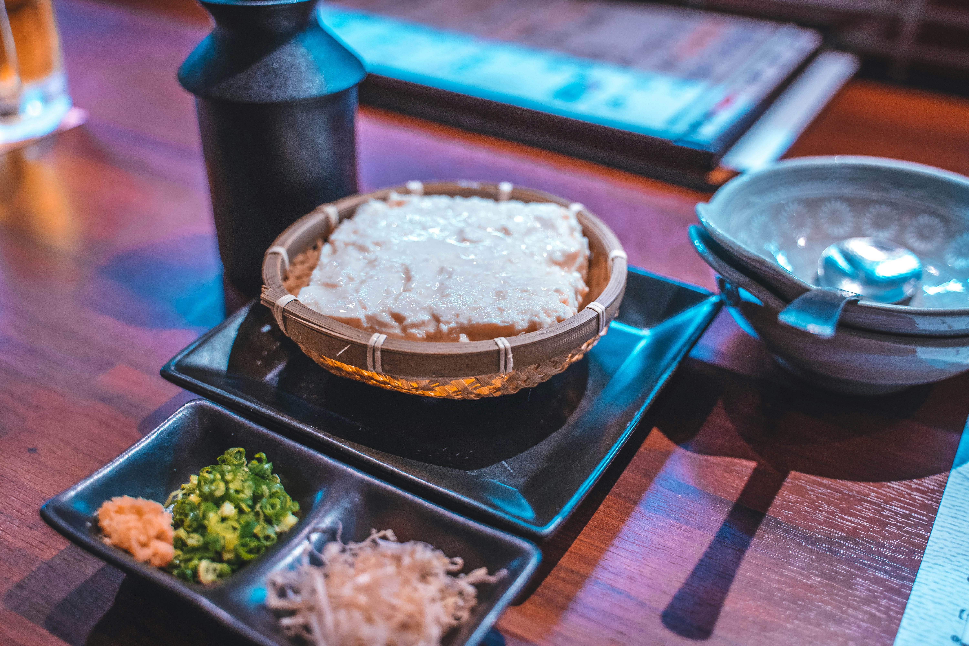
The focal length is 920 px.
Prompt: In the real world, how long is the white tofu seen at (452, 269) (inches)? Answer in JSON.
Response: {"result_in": 4.5}

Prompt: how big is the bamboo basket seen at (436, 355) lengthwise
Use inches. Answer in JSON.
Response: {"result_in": 5.3}

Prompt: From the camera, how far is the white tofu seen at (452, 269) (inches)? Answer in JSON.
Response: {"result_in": 14.9}

